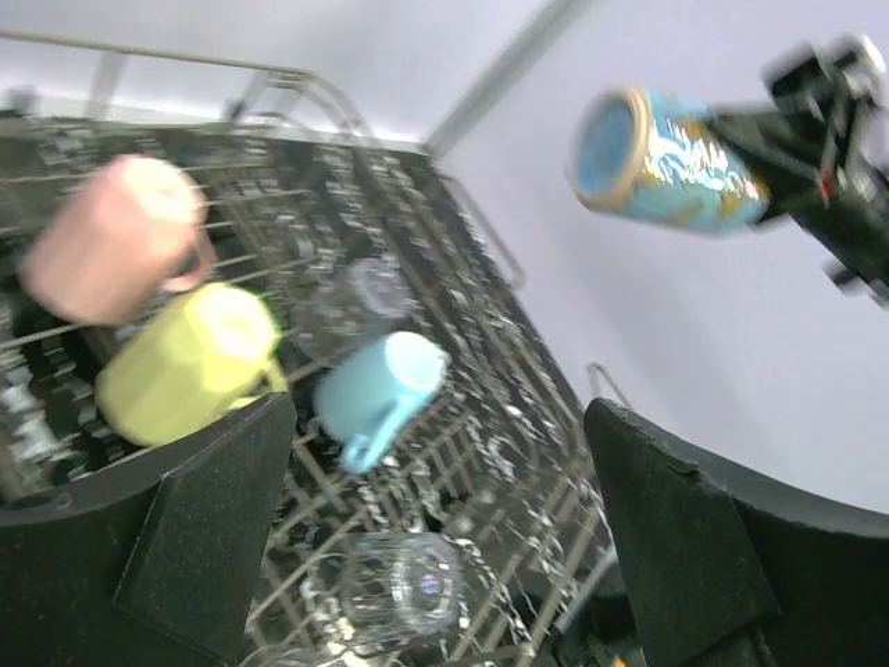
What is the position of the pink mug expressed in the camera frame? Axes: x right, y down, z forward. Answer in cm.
(-22.1, -6.2, 35.9)
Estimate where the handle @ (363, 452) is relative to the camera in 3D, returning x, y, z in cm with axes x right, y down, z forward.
(-7.2, 9.9, 47.2)
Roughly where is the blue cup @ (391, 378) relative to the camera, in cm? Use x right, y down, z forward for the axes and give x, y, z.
(-4.6, 3.3, 45.0)
